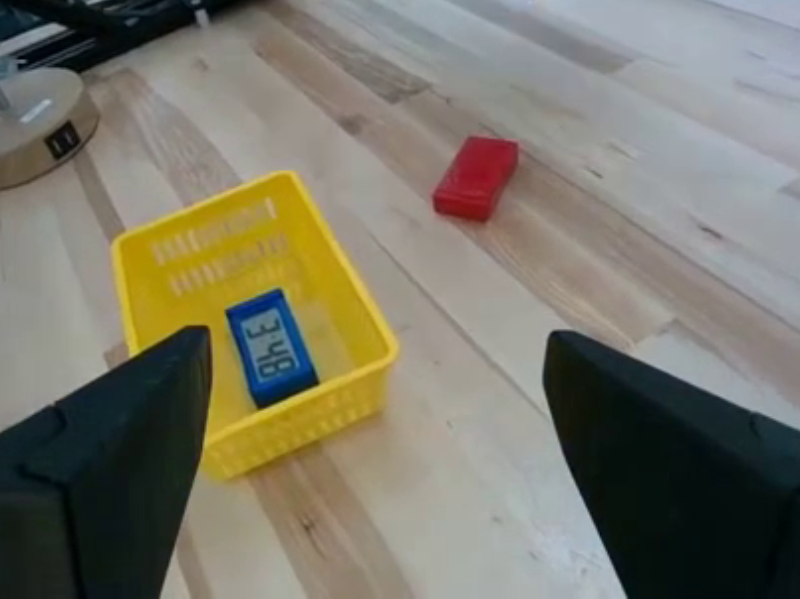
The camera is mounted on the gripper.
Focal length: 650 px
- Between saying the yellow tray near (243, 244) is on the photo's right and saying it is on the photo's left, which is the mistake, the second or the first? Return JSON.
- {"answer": "the first"}
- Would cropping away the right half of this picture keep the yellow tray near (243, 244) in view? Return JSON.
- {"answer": "yes"}
